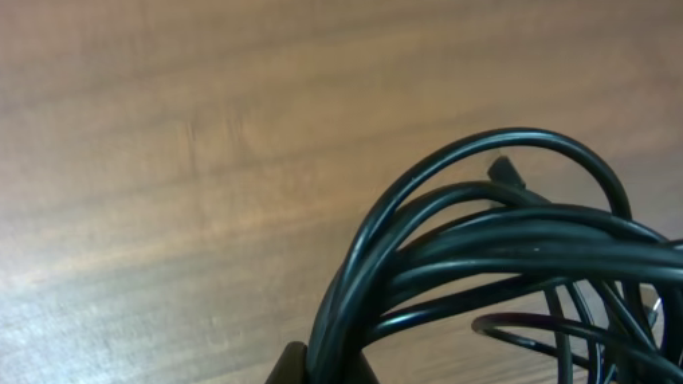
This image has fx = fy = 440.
Which is nearer in depth, the surface at (175, 328) or the surface at (316, 148)?
Answer: the surface at (175, 328)
how far is it the surface at (265, 344) to the surface at (101, 236)
Answer: 5 inches
I'd like to know which is nearer the camera: the surface at (352, 113) or the surface at (265, 344).
Answer: the surface at (265, 344)
how far is the surface at (281, 16) from the surface at (175, 328) in real life
Answer: 10 inches
